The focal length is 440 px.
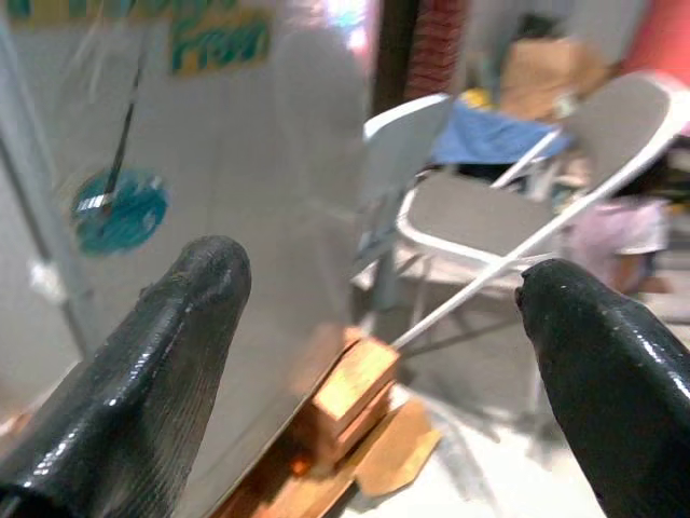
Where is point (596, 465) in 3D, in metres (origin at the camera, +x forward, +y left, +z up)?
(0.076, -0.044, -0.036)

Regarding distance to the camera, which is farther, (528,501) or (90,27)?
(528,501)

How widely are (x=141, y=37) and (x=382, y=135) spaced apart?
0.576 meters

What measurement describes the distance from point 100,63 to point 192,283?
0.258 meters

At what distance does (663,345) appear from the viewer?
0.066 m

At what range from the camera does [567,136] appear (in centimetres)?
100.2

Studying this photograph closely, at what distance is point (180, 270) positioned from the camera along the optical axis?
8.3cm

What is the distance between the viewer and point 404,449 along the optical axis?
89.7 cm

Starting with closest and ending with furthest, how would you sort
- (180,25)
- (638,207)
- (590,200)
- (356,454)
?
(180,25) → (590,200) → (356,454) → (638,207)

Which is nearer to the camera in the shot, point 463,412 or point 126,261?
point 126,261

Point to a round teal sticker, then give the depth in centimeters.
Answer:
(120, 210), 31.5 centimeters

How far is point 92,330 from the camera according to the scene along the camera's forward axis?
339mm

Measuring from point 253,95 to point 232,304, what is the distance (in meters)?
0.347

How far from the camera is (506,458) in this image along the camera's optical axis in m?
0.942

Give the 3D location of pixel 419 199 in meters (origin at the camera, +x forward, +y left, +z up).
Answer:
(1.020, -0.177, 0.133)

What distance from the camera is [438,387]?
107.4 cm

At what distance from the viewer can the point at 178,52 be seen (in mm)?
310

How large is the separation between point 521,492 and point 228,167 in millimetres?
881
